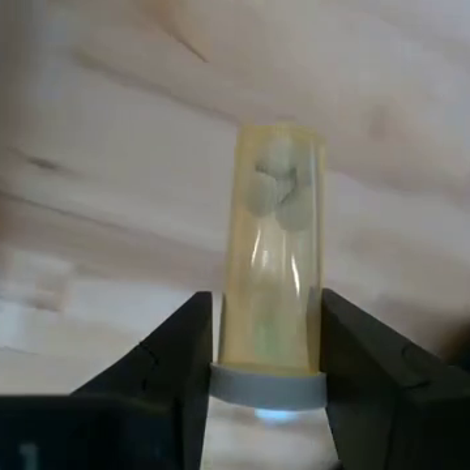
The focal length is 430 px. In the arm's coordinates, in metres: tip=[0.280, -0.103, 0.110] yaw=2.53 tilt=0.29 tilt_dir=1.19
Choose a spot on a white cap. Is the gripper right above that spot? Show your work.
White cap: at (268, 388)
Going straight down, the gripper lands at: (260, 307)
Error right in the picture ~ -0.003 m
Error up in the picture ~ 0.008 m, ignoring height (the point only appears below the landing spot because of the viewpoint)
Picture right, in the arm's axes = (cos(yaw), sin(yaw)) = (cos(2.53), sin(2.53)) = (-0.819, 0.574)
Picture up, in the arm's axes = (-sin(yaw), cos(yaw)) = (-0.574, -0.819)
Move = error right * picture right + error up * picture up = -0.003 * (-0.819, 0.574) + 0.008 * (-0.574, -0.819) = (-0.002, -0.008) m
Goal = tip + move = (0.280, -0.103) + (-0.002, -0.008) = (0.278, -0.111) m
Length of the move = sqrt((-0.002)**2 + (-0.008)**2) = 0.008 m
Lined up (within 0.02 m)? 0.008 < 0.02, so yes
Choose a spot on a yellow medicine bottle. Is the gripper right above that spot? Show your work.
Yellow medicine bottle: at (272, 235)
Going straight down, the gripper lands at: (260, 307)
Error right in the picture ~ 0.001 m
Error up in the picture ~ 0.024 m
Picture right, in the arm's axes = (cos(yaw), sin(yaw)) = (cos(2.53), sin(2.53)) = (-0.819, 0.574)
Picture up, in the arm's axes = (-sin(yaw), cos(yaw)) = (-0.574, -0.819)
Move = error right * picture right + error up * picture up = 0.001 * (-0.819, 0.574) + 0.024 * (-0.574, -0.819) = (-0.015, -0.019) m
Goal = tip + move = (0.280, -0.103) + (-0.015, -0.019) = (0.265, -0.122) m
Length of the move = sqrt((-0.015)**2 + (-0.019)**2) = 0.024 m
Lined up (within 0.02 m)? 0.024 >= 0.02, so no
